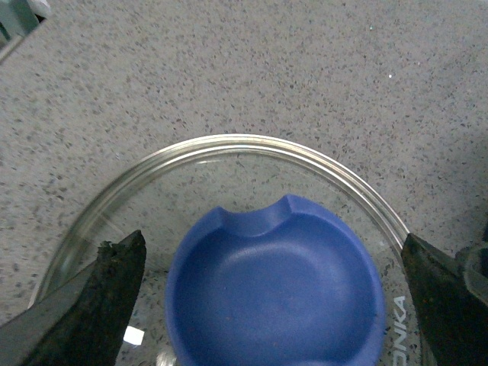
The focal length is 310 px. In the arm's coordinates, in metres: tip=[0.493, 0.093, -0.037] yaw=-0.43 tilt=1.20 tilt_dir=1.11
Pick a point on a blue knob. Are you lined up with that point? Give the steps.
Blue knob: at (274, 293)
Spot straight below the gripper: (274, 242)
Offset right in the image ≈ -0.002 m
Offset up in the image ≈ -0.018 m
Image right, in the arm's axes = (cos(yaw), sin(yaw)) = (cos(-0.43), sin(-0.43)) = (0.909, -0.417)
Image up, in the arm's axes = (-sin(yaw), cos(yaw)) = (0.417, 0.909)
Move = offset right * image right + offset up * image up = -0.002 * (0.909, -0.417) + (-0.018) * (0.417, 0.909) = (-0.009, -0.016) m
New position = tip + move = (0.493, 0.093) + (-0.009, -0.016) = (0.484, 0.077) m
Length of the move = sqrt((-0.009)^2 + (-0.016)^2) = 0.018 m
Lined up (within 0.02 m)? 0.018 < 0.02, so yes
